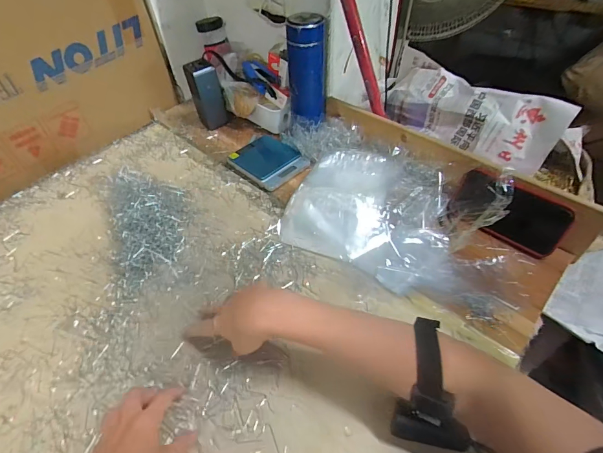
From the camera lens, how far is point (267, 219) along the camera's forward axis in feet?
1.94

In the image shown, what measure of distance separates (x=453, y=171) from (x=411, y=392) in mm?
360

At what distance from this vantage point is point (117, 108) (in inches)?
28.94

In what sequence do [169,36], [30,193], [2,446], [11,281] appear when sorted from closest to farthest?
[2,446] < [11,281] < [30,193] < [169,36]

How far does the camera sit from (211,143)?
28.58 inches

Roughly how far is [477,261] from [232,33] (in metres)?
0.65

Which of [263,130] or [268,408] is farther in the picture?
[263,130]

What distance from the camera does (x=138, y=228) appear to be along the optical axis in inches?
20.98

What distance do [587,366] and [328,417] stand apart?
0.37 meters

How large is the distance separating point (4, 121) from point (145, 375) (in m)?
0.48

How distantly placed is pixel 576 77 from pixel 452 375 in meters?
1.53

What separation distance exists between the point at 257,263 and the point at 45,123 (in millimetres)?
467

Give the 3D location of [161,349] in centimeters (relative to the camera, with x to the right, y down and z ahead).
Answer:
(-17.5, 15.4, 45.6)

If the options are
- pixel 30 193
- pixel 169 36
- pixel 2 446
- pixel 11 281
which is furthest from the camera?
pixel 169 36

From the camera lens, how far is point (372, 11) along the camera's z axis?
67.3 centimetres

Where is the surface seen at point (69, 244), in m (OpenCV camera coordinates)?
(-0.364, 0.028, 0.571)

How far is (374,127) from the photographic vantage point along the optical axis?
0.63 metres

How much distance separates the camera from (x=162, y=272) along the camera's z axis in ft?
1.73

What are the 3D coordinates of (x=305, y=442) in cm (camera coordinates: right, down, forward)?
(0.4, 22.8, 38.3)

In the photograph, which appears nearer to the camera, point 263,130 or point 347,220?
point 347,220

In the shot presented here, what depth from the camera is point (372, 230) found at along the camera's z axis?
1.763 ft

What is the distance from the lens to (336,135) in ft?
2.17
